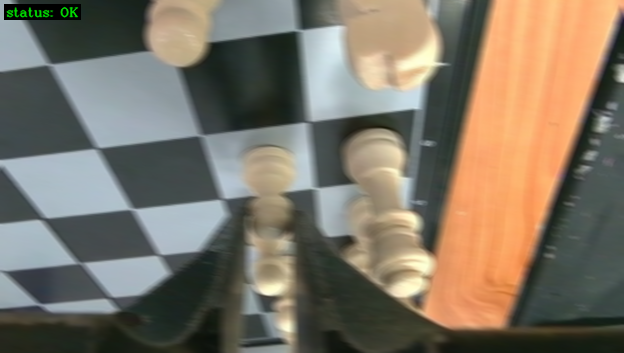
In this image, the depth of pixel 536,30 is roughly 6.0in.
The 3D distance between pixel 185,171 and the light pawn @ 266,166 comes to 1.1in.
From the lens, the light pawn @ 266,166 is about 5.9in away.
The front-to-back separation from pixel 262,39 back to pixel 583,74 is 1.7in.
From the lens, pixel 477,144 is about 7.4in away.
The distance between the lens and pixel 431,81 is 5.5in.
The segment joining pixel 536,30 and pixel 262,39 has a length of 3.3in.
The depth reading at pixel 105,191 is 6.4in.
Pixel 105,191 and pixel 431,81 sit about 4.2in from each other.
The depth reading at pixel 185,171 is 6.2in.
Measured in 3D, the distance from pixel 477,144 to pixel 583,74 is 1.6in.
